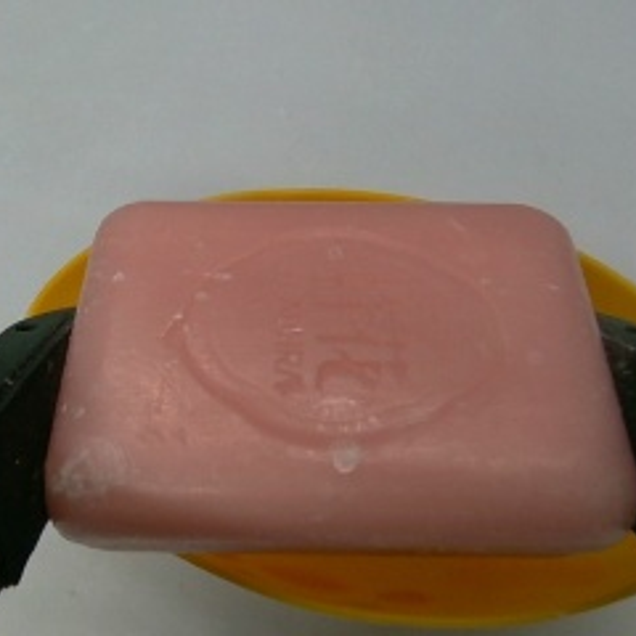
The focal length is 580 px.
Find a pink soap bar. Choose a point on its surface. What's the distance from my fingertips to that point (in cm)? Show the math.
Where the fingertips would meet: at (317, 351), depth ≈ 11.2 cm
Pink soap bar: at (337, 382), depth ≈ 7.2 cm
Forward = object depth − fingertip depth = 7.2 − 11.2 = -4.0 cm
Right of the fingertips ≈ -0.1 cm
Down from the fingertips ≈ 0.2 cm
Total distance = √(forward² + right² + down²) = √((-4.0)² + (-0.1)² + 0.2²) = 4.0 cm
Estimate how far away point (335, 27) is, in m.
0.21
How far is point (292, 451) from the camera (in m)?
0.07
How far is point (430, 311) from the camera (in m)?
0.08
